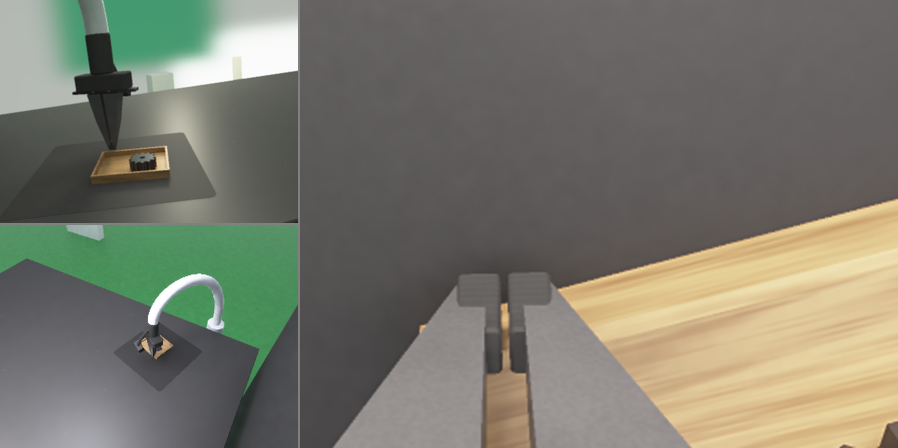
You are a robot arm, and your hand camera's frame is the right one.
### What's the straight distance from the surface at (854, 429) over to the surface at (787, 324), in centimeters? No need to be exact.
About 3 cm, straight-line.

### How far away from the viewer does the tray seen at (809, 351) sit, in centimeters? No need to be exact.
I'd estimate 14 cm.

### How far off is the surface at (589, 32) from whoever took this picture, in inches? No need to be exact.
Roughly 4 in.

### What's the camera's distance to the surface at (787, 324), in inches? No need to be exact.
It's roughly 5 in from the lens.

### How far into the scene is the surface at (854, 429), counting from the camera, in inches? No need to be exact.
Roughly 6 in from the viewpoint.

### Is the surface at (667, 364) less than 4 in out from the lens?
No.

